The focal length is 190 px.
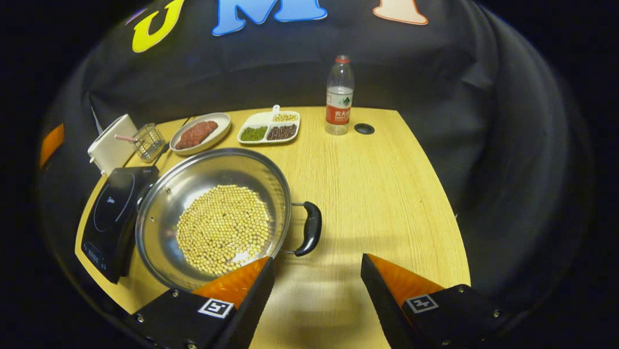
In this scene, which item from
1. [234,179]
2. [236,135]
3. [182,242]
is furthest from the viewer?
[236,135]

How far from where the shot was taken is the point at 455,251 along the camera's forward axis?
0.729ft

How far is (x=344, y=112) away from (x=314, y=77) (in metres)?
0.20

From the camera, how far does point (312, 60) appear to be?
44.7cm

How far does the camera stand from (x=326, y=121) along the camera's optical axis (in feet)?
1.49

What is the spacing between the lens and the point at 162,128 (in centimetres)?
57.7

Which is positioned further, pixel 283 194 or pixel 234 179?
pixel 234 179

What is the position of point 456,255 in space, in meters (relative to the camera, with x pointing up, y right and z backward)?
(-0.155, 0.256, -0.216)

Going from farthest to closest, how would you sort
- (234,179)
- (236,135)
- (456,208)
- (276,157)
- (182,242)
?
(456,208) > (236,135) > (276,157) > (234,179) > (182,242)

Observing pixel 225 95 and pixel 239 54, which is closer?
pixel 239 54

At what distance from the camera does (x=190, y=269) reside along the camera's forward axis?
212mm

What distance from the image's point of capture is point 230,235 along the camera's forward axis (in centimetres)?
27.0

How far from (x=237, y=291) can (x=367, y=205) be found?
267 mm

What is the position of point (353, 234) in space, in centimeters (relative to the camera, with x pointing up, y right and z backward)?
(-10.6, 6.8, -26.9)

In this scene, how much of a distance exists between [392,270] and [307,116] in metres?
0.52

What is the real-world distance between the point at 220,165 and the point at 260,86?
357 millimetres

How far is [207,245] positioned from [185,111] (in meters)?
0.63

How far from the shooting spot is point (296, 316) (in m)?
0.18

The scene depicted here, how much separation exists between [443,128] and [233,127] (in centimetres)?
70.5

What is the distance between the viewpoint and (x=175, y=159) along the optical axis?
429 millimetres

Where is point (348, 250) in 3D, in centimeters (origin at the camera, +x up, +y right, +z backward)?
(-12.6, 5.7, -24.9)

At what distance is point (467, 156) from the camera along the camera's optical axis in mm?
530
